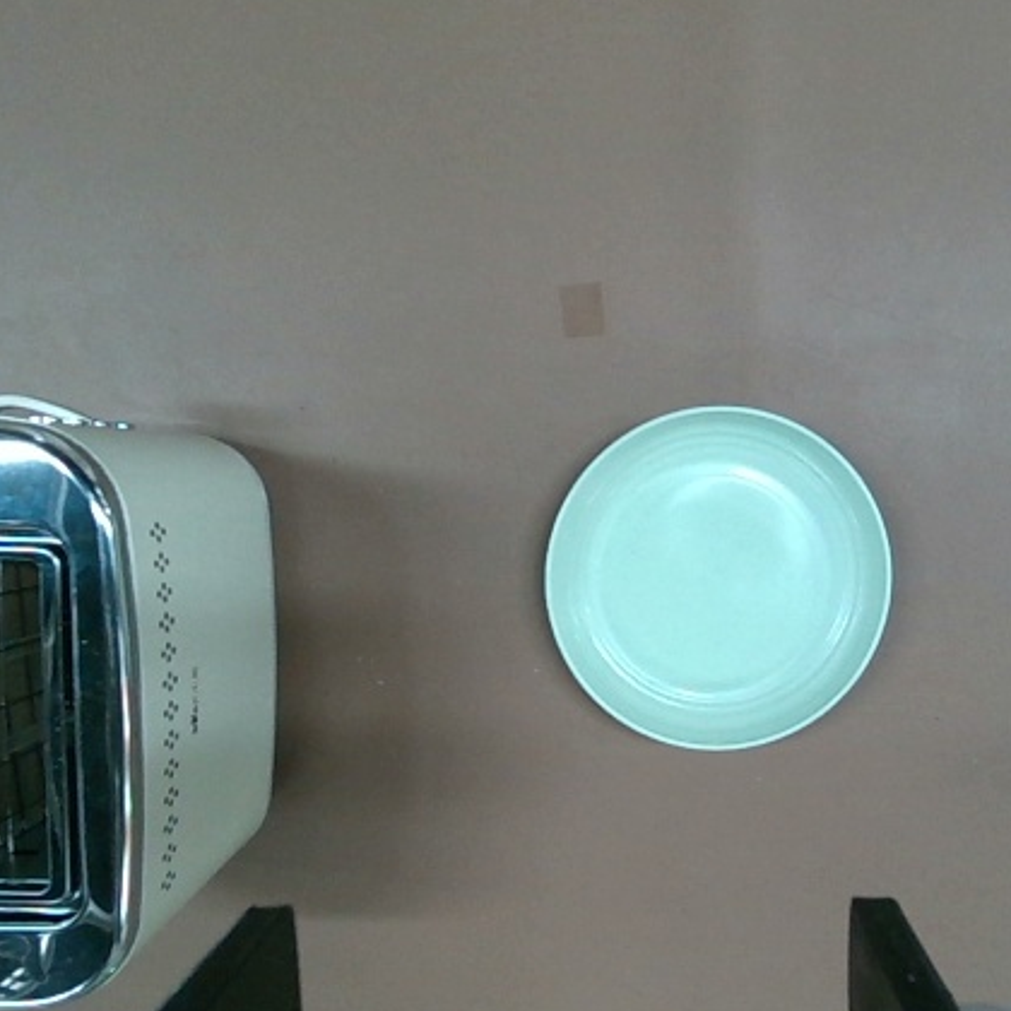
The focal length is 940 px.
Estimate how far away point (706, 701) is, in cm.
55.9
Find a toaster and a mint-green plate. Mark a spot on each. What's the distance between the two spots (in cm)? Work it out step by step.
Toaster: pixel (71, 566), depth ≈ 36.8 cm
Mint-green plate: pixel (718, 562), depth ≈ 55.3 cm
Difference in the image plane ≈ 27.3 cm
Depth difference = 55.3 − 36.8 = 18.5 cm
Total distance = √(difference in the image plane² + depth difference²) = √(27.3² + 18.5²) = 33.0 cm
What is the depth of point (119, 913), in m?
0.39
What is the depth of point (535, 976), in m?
0.59
